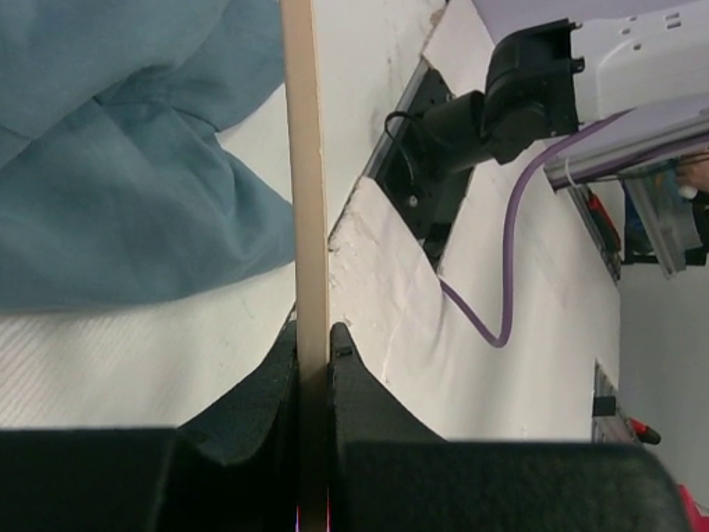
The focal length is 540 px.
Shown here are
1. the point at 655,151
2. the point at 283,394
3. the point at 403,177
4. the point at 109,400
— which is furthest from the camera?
the point at 655,151

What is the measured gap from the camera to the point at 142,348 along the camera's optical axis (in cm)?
26.5

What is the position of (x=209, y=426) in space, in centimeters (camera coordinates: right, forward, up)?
(-2.2, 8.2, -2.4)

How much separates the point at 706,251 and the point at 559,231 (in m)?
0.889

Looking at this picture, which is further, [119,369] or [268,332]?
[268,332]

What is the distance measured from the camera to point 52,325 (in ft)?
0.768

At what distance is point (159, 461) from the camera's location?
39mm

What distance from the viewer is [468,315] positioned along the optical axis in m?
0.481

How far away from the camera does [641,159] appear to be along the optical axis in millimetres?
739

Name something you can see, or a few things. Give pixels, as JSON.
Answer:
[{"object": "hanger", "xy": [302, 141]}]

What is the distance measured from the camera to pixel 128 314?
0.263 metres

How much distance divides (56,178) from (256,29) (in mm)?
142

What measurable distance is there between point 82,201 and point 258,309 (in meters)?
0.133

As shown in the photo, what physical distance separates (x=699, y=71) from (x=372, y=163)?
0.244 m

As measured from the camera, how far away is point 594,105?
0.407 meters

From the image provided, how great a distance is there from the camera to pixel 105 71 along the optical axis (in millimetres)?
187

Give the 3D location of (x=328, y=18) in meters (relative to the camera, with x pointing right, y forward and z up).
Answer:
(-0.022, 0.456, 0.208)

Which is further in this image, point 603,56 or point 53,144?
point 603,56
